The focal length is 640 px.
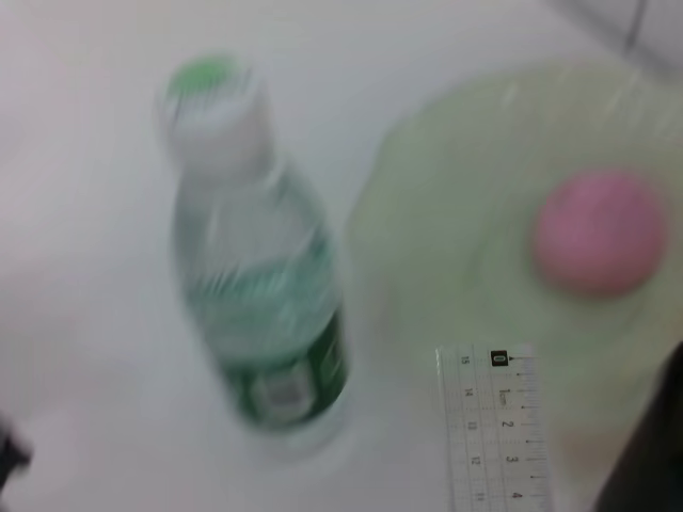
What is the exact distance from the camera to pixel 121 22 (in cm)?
56.2

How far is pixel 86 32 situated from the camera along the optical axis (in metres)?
0.559

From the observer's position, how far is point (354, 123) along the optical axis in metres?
0.454

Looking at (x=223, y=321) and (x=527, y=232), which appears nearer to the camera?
(x=223, y=321)

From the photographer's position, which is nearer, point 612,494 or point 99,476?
point 612,494

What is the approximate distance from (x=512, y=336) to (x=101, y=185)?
0.938 feet

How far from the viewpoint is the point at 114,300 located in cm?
37.6

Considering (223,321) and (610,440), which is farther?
(610,440)

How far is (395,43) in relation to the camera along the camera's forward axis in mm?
508

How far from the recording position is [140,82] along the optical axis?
507 mm

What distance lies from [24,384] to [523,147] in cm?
30.6

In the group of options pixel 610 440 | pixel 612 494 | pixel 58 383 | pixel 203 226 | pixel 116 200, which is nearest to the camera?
pixel 203 226

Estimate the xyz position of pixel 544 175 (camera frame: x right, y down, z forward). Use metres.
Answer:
(0.115, -0.048, 0.381)

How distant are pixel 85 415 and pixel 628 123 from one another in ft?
1.087

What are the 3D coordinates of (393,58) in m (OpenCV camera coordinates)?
(0.034, -0.153, 0.496)

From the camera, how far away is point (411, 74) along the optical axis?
0.482 m

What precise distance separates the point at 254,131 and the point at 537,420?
20.1cm

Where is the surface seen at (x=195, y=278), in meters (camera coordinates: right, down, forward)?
(-0.053, 0.008, 0.226)

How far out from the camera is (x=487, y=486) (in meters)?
0.290

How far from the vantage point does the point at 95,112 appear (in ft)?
1.602

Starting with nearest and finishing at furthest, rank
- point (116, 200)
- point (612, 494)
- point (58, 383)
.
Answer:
point (612, 494) < point (58, 383) < point (116, 200)

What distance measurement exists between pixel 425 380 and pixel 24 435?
20.3 cm

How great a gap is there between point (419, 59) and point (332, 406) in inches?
11.87
